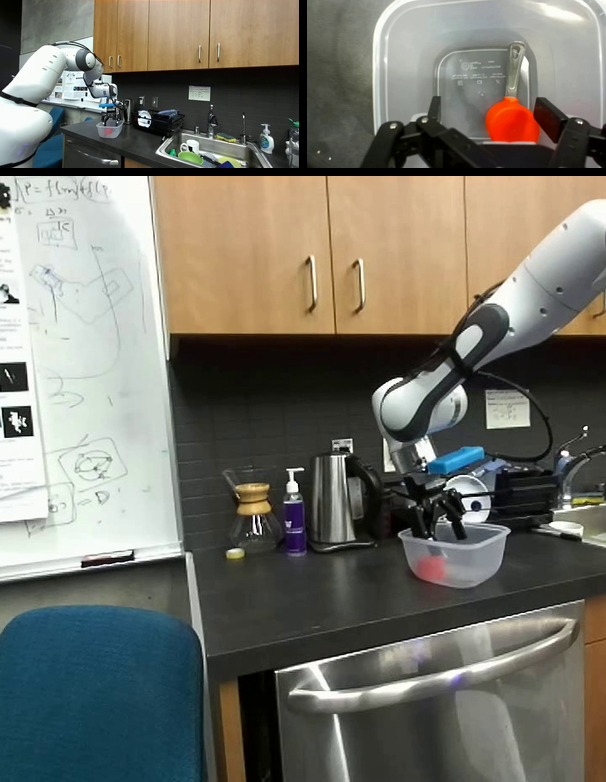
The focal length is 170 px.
depth from camera for the tub at column 404, row 56
In cm, please. -> 22.1 centimetres
Need the closer of the spot at pixel column 596, row 59 and the spot at pixel column 317, row 80 to the camera. -> the spot at pixel column 596, row 59
Give the depth of the spot at pixel column 485, row 27 relative to the camera. In cm, please. -> 21.1 centimetres
